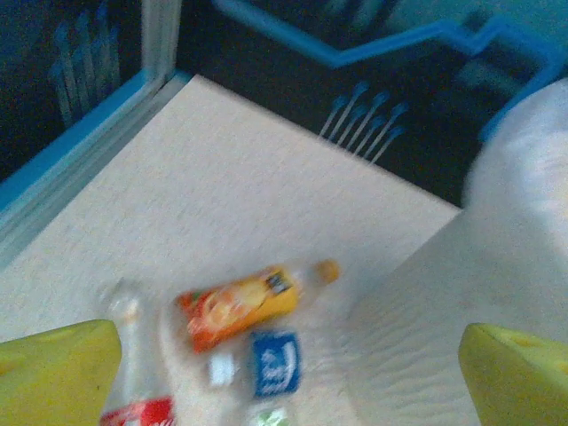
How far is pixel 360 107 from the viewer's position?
0.581 meters

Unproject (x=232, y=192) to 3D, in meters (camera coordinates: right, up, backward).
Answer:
(-0.075, 0.030, -0.510)

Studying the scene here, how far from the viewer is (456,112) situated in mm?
540

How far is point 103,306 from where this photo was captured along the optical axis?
0.369 meters

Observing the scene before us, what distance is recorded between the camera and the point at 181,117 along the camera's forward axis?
1.835 ft

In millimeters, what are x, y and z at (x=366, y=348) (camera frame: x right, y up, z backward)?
(96, -157, -398)

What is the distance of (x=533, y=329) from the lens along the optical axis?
0.676ft

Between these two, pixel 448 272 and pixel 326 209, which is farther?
pixel 326 209

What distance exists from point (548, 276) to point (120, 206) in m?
0.438

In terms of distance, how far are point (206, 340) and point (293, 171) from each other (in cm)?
31.8

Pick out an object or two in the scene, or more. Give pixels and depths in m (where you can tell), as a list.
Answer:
- red-label bottle (133, 401)
- orange-juice bottle (241, 306): 0.359 m

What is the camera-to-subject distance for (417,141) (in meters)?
0.595

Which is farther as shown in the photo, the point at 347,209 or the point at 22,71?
the point at 347,209

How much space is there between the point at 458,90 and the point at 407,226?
0.227 metres

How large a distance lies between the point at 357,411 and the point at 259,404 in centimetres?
11.8

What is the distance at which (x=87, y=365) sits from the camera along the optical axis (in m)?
0.080

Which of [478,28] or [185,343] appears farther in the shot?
[478,28]

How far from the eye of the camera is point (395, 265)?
1.749 ft
